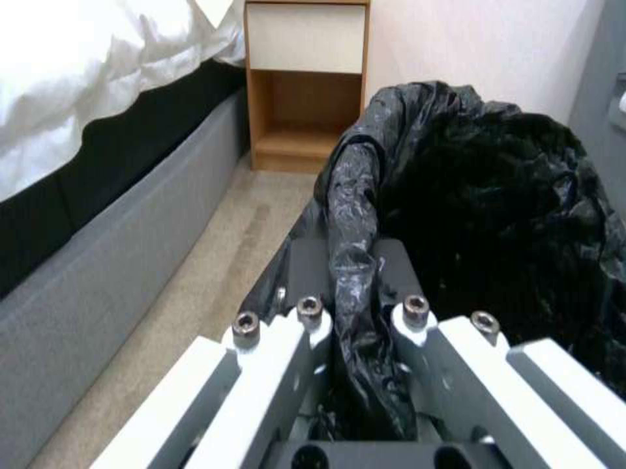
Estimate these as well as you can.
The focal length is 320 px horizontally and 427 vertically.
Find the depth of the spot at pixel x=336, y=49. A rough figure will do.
~99 centimeters
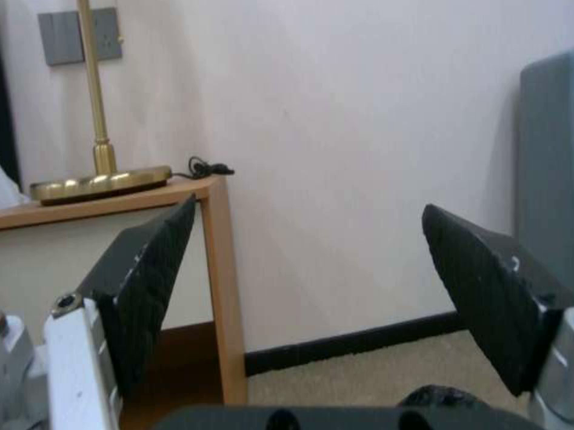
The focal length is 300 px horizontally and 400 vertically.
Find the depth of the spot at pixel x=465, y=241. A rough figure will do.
~10 centimeters
